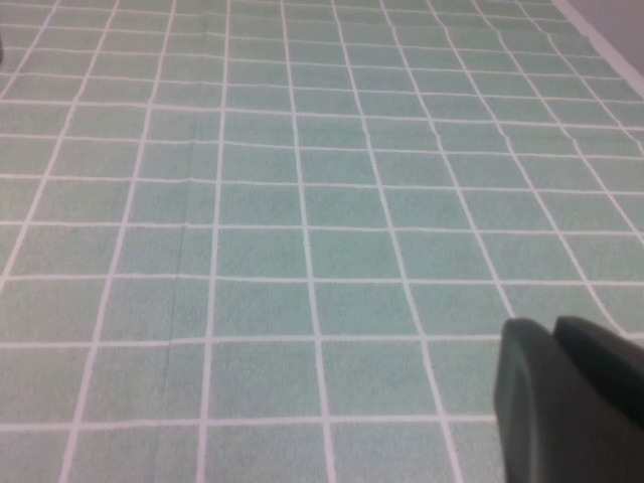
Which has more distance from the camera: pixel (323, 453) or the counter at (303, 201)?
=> the counter at (303, 201)
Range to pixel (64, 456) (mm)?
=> 222mm
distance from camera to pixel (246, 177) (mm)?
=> 358mm
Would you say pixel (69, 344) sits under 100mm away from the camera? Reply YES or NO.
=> NO
